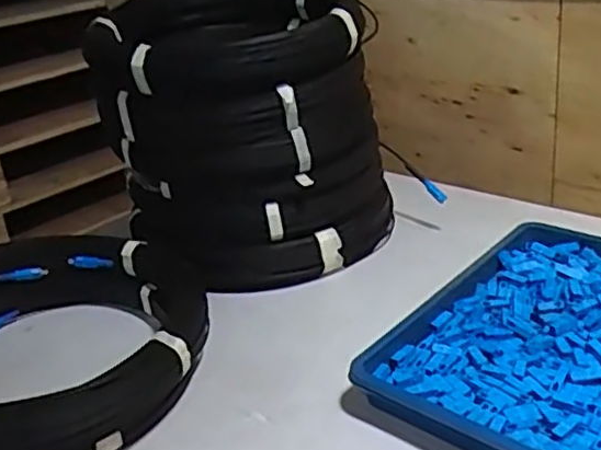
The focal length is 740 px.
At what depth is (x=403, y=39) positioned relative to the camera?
3.487ft

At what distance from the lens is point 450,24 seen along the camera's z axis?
99.7 cm

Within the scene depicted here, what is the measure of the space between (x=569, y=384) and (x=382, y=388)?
146 mm

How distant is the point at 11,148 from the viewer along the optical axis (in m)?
1.41

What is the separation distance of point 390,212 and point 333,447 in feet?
1.23

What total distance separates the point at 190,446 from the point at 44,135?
1.08 metres

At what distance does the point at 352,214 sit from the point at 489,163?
0.34m

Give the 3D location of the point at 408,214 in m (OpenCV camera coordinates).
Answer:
(0.128, -0.013, 0.874)

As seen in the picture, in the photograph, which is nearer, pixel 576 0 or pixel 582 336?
pixel 582 336

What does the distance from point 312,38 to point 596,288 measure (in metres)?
0.35

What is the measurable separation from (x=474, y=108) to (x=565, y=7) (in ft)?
0.63

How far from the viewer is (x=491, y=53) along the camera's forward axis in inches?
38.69

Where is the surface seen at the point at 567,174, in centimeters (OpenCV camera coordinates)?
(35.9, -6.8, 98.8)

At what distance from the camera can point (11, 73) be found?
1.38 metres

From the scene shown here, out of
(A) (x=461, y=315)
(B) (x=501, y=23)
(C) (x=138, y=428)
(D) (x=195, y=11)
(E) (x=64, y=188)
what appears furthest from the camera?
(E) (x=64, y=188)

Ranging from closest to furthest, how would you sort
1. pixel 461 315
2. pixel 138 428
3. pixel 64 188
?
pixel 138 428 < pixel 461 315 < pixel 64 188

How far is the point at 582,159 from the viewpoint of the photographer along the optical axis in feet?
3.16

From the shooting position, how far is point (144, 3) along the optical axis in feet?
2.73

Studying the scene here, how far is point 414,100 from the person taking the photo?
1.09m

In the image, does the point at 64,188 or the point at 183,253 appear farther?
the point at 64,188

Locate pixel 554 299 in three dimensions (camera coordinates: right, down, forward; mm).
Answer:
(229, 67, 666)

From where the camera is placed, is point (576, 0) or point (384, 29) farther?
point (384, 29)

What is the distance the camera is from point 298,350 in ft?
2.24
